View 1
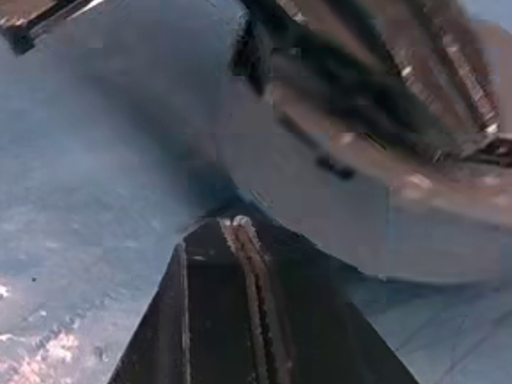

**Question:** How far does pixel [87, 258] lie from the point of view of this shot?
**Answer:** about 177 mm

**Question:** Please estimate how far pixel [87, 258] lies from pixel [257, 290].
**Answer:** about 108 mm

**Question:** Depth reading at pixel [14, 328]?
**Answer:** about 164 mm

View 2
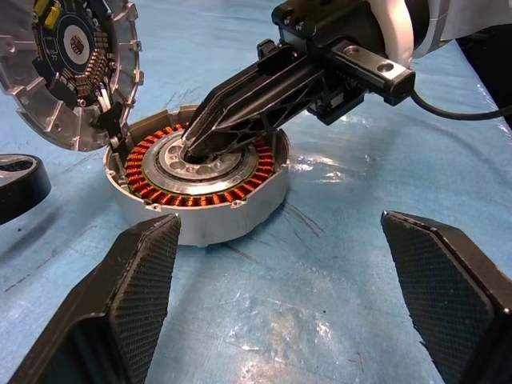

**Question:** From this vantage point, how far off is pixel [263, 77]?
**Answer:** about 146 mm

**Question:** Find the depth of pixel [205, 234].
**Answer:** about 133 mm

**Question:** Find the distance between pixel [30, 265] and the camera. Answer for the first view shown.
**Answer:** about 175 mm

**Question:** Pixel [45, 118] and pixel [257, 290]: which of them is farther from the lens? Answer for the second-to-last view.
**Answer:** pixel [45, 118]

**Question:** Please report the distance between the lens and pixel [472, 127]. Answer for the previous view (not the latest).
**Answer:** about 126 mm

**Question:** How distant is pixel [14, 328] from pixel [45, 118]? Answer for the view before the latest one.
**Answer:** about 69 mm

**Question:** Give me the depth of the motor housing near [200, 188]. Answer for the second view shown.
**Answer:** about 137 mm

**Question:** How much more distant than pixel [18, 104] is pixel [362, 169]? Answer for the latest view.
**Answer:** about 94 mm

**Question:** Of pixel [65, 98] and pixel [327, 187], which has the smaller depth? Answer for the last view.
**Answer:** pixel [65, 98]

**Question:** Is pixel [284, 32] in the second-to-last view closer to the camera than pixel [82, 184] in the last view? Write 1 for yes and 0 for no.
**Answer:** 1

